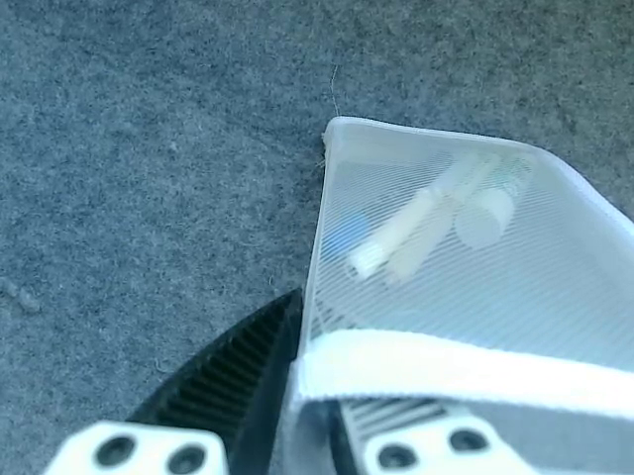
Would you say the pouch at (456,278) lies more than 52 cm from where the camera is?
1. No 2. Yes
1
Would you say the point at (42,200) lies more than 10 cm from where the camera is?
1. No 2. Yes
2
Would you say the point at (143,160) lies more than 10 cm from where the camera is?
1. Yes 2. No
1
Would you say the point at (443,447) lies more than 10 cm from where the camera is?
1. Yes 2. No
2
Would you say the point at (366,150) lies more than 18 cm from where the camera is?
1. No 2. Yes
2
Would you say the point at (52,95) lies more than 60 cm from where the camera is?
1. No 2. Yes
1
